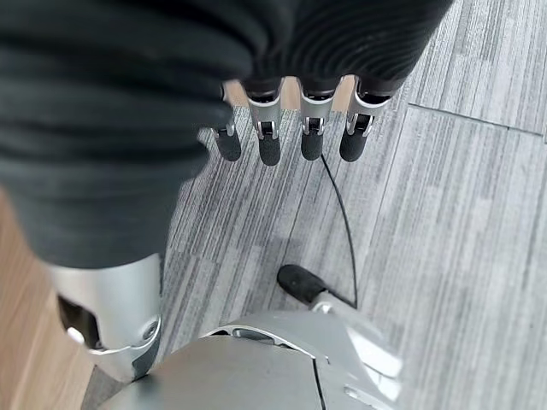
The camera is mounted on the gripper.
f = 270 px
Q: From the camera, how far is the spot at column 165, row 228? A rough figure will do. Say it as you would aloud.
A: Seventy-two millimetres
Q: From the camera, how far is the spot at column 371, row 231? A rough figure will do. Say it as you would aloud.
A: Five hundred sixty-six millimetres
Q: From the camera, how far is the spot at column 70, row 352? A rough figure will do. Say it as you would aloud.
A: Five hundred forty-two millimetres
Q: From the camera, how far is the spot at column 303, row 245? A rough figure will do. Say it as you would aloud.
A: Five hundred seventy-eight millimetres
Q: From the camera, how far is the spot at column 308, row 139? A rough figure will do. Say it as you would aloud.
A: One hundred eighty-three millimetres
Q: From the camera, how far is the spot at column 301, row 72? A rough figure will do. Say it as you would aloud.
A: Eighty millimetres
